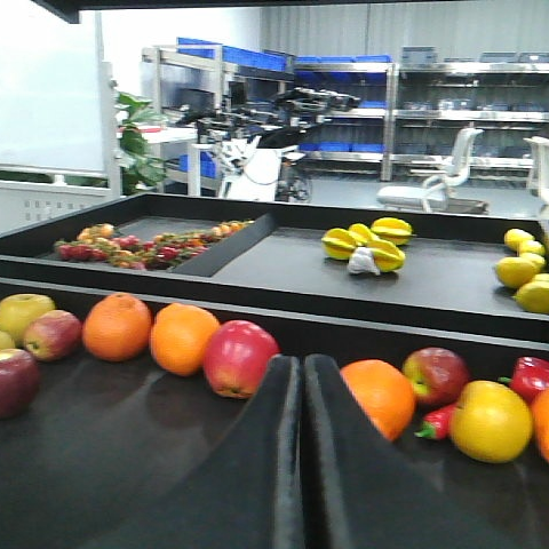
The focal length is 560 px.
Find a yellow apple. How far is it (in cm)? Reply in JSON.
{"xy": [17, 309], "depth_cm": 81.9}
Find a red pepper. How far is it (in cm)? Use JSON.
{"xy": [535, 374], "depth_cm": 65.4}
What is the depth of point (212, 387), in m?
0.693
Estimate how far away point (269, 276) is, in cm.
118.3
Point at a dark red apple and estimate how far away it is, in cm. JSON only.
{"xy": [1, 378], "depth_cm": 63.5}
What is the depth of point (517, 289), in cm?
112.8
